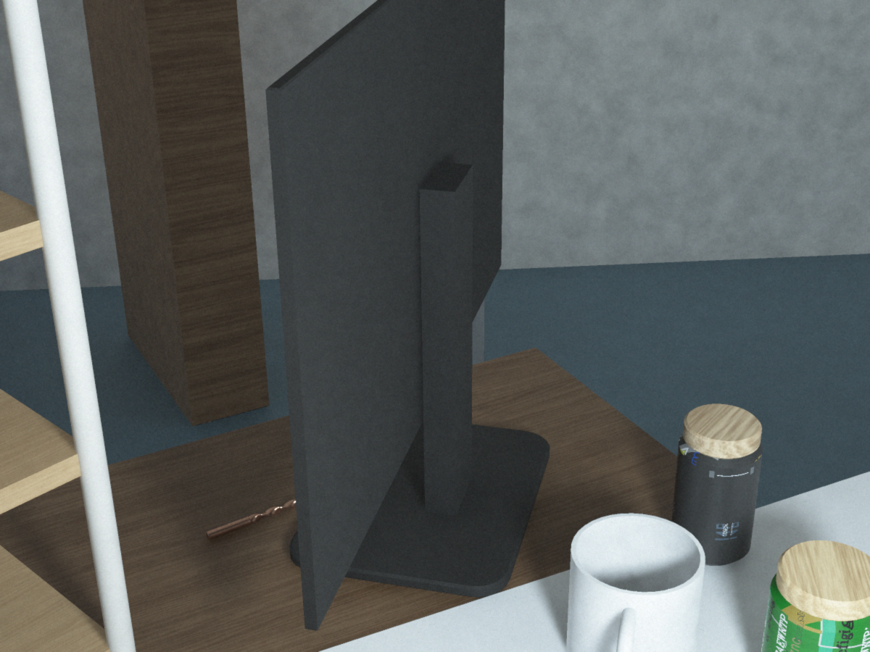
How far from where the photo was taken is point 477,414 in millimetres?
1157

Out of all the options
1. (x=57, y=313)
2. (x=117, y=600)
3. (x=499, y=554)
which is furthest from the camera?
(x=499, y=554)

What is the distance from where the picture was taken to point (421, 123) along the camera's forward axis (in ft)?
2.869

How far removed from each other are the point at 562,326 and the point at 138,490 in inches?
83.92

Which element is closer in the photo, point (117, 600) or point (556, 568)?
point (117, 600)

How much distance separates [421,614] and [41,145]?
0.426m

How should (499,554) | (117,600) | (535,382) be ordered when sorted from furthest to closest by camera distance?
(535,382) > (499,554) > (117,600)

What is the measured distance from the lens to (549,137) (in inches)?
127.87

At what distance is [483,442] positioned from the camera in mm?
1095

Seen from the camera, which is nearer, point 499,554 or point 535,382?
point 499,554

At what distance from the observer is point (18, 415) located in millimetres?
832

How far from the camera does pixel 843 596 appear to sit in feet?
2.525

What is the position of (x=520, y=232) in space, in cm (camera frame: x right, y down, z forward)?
(22.3, -24.4, 336.2)

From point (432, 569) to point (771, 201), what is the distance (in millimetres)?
2642

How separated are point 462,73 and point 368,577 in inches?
15.18

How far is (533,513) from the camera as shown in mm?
1021

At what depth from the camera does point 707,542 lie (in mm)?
942

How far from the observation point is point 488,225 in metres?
1.140

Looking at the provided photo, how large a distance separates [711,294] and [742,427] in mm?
2392

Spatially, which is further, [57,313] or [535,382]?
[535,382]

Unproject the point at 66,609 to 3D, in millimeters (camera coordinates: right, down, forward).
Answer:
(-258, 199, 899)

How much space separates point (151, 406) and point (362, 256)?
211.4 centimetres

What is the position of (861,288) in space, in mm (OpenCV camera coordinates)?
(1090, -95, 3280)
